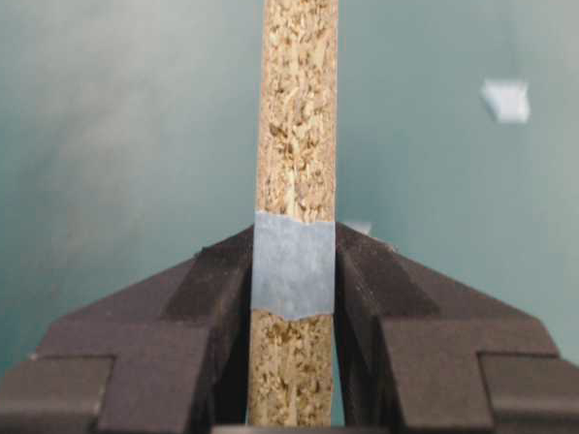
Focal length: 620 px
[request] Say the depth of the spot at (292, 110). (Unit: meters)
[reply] The picture puts the spot at (292, 110) at a depth of 0.121 m.
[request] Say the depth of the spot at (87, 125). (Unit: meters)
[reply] The picture puts the spot at (87, 125) at a depth of 0.266 m.
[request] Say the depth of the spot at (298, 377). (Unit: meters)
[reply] The picture puts the spot at (298, 377) at a depth of 0.113 m.
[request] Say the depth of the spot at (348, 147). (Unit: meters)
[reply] The picture puts the spot at (348, 147) at a depth of 0.273 m.
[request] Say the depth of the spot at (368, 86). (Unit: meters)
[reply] The picture puts the spot at (368, 86) at a depth of 0.285 m.
